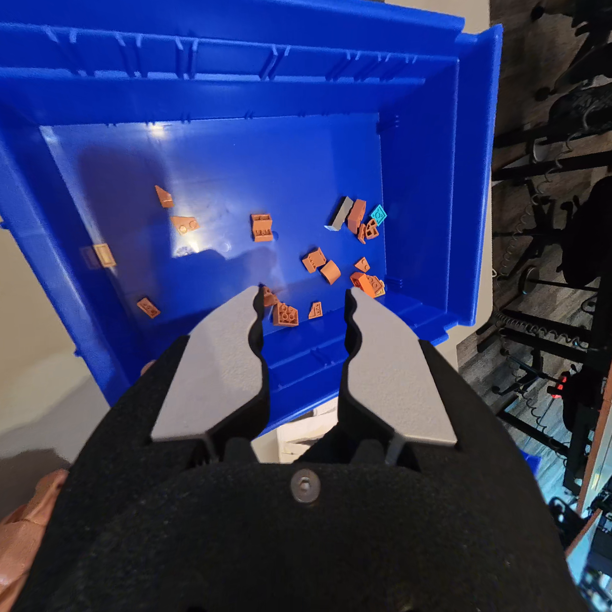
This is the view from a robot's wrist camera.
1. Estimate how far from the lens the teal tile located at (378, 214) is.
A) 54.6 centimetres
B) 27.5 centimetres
B
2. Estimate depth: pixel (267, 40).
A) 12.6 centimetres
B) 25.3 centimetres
A
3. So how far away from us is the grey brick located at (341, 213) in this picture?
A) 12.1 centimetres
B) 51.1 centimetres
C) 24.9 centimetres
C
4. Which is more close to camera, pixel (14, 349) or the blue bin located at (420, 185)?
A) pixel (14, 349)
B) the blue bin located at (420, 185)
A
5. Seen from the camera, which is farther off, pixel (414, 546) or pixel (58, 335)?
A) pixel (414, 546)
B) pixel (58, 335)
B
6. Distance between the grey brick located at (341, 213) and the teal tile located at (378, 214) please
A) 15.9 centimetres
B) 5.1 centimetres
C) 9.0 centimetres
B
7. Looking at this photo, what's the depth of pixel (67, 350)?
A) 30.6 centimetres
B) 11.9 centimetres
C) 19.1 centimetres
C
